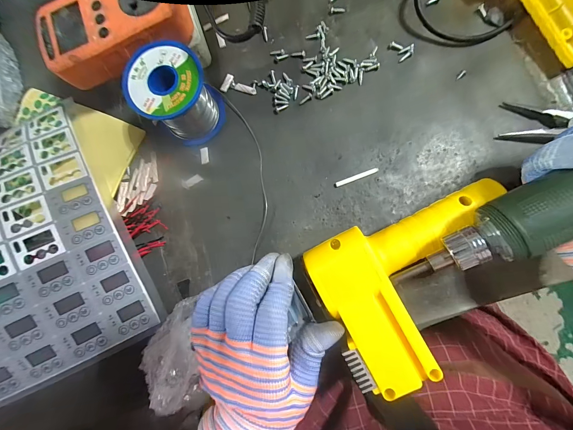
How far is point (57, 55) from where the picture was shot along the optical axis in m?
0.231

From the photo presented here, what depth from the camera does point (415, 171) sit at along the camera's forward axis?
25.1 cm

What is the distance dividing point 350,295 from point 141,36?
10.72 inches

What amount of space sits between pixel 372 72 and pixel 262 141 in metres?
0.125

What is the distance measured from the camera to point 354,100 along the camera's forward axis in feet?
0.866

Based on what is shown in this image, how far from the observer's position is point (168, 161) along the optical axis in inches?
10.95

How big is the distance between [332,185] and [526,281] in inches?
7.11

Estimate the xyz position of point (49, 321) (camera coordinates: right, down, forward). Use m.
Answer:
(-0.216, 0.097, 0.244)

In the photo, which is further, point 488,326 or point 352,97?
point 488,326

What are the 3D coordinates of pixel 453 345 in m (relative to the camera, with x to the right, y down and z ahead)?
(0.169, 0.131, 0.275)

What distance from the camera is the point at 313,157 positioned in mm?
262

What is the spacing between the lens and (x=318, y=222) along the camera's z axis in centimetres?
25.2

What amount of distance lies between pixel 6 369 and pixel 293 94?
372 millimetres

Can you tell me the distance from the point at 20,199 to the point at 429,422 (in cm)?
42.1

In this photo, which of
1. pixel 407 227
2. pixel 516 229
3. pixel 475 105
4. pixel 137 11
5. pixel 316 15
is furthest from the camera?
pixel 316 15

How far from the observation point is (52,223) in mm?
253

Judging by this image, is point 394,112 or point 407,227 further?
point 394,112

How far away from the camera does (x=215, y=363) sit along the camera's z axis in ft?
0.623

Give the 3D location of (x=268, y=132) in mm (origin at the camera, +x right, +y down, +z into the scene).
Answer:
(-18, -82, 272)

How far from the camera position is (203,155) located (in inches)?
10.77

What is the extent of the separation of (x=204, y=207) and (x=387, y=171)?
0.584ft

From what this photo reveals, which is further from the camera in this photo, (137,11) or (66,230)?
(66,230)

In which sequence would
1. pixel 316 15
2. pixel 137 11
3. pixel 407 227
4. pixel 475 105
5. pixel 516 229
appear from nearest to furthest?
1. pixel 516 229
2. pixel 407 227
3. pixel 137 11
4. pixel 475 105
5. pixel 316 15
